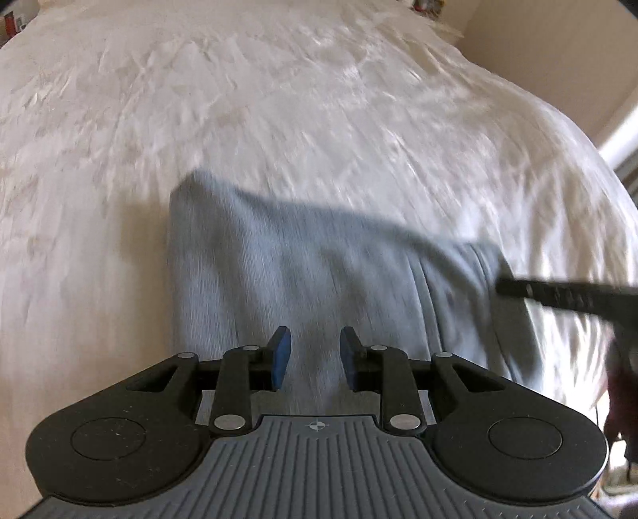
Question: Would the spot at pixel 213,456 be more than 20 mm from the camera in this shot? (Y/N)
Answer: Y.

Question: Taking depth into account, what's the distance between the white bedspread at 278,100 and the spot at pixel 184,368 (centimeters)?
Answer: 34.2 cm.

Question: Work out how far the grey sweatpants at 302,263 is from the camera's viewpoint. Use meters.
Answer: 0.225 m.

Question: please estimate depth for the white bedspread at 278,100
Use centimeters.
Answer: 32.6 cm.

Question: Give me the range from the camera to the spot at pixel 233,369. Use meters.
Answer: 0.084 m.

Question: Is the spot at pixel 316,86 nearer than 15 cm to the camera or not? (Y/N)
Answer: N.

